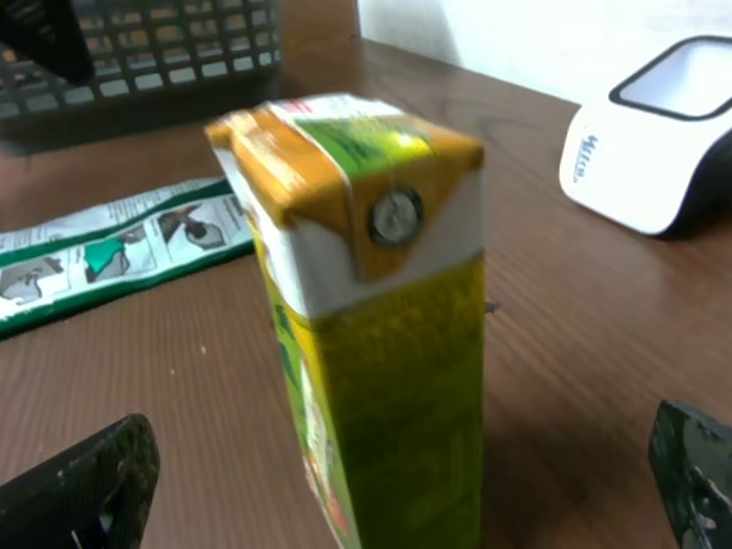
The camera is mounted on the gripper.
In this wrist-cam shot, is the pale green packet on the left or the right side of the fingers?
(A) right
(B) left
B

how far ahead along the gripper direction is the pale green packet
(A) 0.091 metres
(B) 0.191 metres
B

